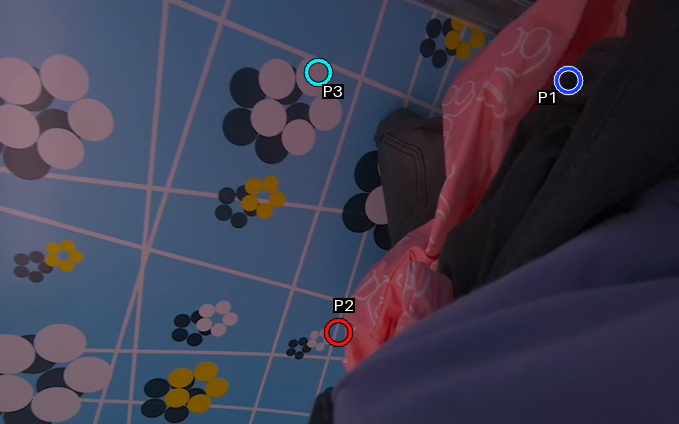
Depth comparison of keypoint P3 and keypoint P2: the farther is keypoint P2.
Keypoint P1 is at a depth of 24.8 centimeters.
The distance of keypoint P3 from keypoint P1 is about 26.4 centimeters.
